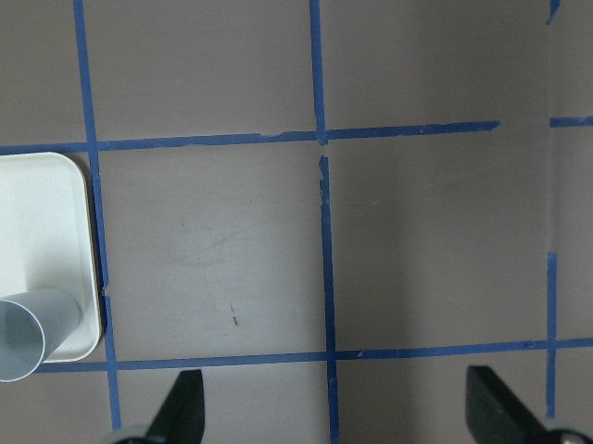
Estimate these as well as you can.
* **estimated depth of point 159,361:** 47 cm
* **sensor-to-point 299,26 distance:** 44 cm
* **range point 143,302 to point 216,407:** 14 cm
* **depth at point 143,302:** 47 cm
* **distance between point 299,26 and point 372,234:** 23 cm
